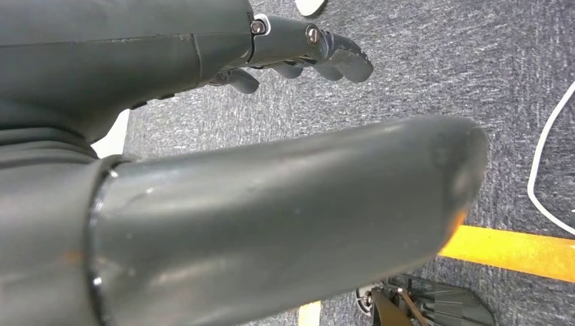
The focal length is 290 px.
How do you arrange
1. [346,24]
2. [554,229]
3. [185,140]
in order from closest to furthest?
[554,229]
[346,24]
[185,140]

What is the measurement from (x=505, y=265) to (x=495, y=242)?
3.1cm

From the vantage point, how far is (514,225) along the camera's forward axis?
387 millimetres

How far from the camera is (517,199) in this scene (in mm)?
390

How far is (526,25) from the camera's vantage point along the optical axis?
41.3 centimetres

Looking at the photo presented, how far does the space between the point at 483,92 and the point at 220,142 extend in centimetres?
56.9

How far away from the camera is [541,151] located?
382mm

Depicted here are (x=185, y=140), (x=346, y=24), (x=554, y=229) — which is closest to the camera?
(x=554, y=229)

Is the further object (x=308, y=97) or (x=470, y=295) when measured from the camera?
(x=308, y=97)

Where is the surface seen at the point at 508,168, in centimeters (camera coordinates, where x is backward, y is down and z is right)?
(-40.0, 0.3, 30.4)

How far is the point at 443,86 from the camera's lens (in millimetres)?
466

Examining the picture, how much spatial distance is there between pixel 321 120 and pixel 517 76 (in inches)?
12.46

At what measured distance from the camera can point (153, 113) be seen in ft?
3.177

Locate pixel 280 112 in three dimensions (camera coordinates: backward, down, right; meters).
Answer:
(-0.652, -0.118, -0.020)

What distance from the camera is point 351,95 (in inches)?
21.96

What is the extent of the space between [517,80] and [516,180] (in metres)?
0.143

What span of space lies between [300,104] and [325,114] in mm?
69

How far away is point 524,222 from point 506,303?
0.108 m

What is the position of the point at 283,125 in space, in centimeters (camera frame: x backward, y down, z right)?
(-64.0, -8.7, -1.2)

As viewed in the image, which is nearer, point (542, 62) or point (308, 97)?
point (542, 62)

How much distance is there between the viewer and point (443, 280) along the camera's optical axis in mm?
422

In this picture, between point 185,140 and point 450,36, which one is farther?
point 185,140

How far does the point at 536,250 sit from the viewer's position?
370mm
